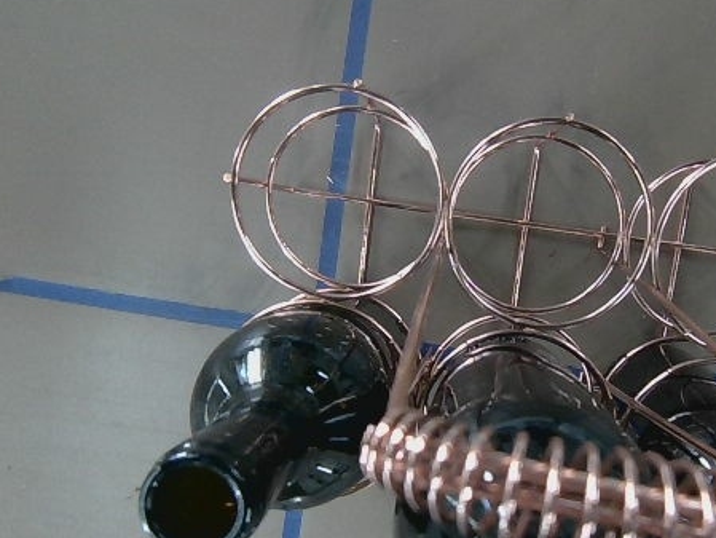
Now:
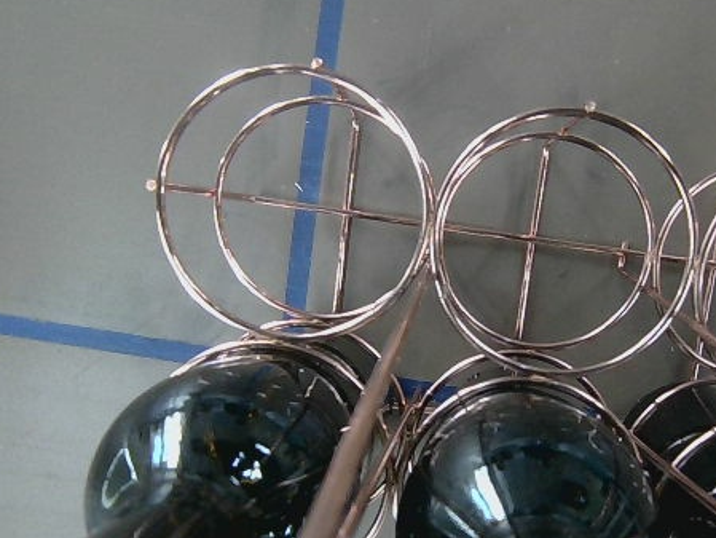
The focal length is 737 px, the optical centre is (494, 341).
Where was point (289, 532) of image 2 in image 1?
[345, 438]
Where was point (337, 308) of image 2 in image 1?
[362, 280]
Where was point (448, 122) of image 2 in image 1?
[455, 125]
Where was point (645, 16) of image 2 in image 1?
[619, 37]
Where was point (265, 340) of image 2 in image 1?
[315, 300]
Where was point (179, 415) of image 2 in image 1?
[258, 350]
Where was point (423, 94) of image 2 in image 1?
[434, 103]
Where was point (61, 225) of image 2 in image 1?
[129, 212]
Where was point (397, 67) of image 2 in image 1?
[413, 80]
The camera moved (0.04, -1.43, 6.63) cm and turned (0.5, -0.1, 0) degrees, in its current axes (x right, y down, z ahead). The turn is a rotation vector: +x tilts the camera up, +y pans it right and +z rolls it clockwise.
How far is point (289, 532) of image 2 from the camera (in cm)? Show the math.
In image 1: (345, 438)
Lens distortion: small
Without the rotation = (345, 438) rotated by (-0.5, 0.1, 0) degrees = (346, 445)
Disparity in y = 445 - 532 = -87 px
Pixels from centre = 445 - 341 = 104 px
Depth = (focal length · move down - pixels from centre · move ahead) / disparity = (737 · (-1.43) - 104 · 6.63) / (-87) = (-1053.91 - 689.52) / (-87) = -1743.43 / (-87) = 20.0 cm
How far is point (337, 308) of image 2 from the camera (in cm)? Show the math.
In image 1: (362, 280)
Lens distortion: small
Without the rotation = (362, 280) rotated by (-0.5, 0.1, 0) degrees = (363, 286)
Disparity in x = 363 - 337 = 26 px
Pixels from centre = 363 - 494 = -131 px
Depth = (focal length · move right - pixels from centre · move ahead) / disparity = (737 · 0.04 - (-131) · 6.63) / 26 = (29.48 - (-868.53)) / 26 = 898.01 / 26 = 34.5 cm
